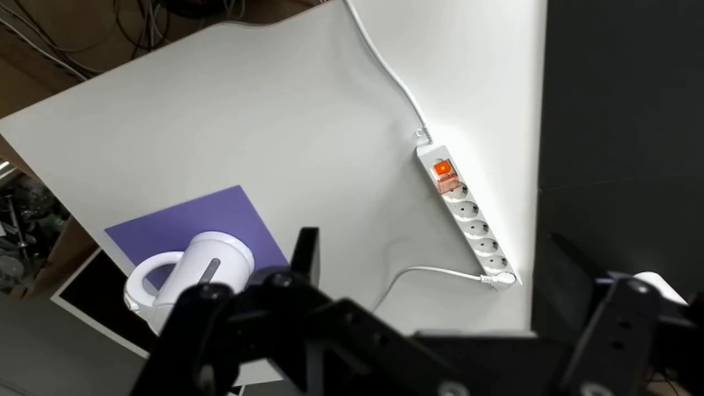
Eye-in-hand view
Let me know the depth of the plug at (500, 279). (Unit: meters)
0.725
What distance is the long white power strip at (474, 227) from the camera at? (Unit: meters)
0.690
How far does the long white power strip at (474, 227) sit from the spot at (528, 135)? (Unit: meters)
0.174
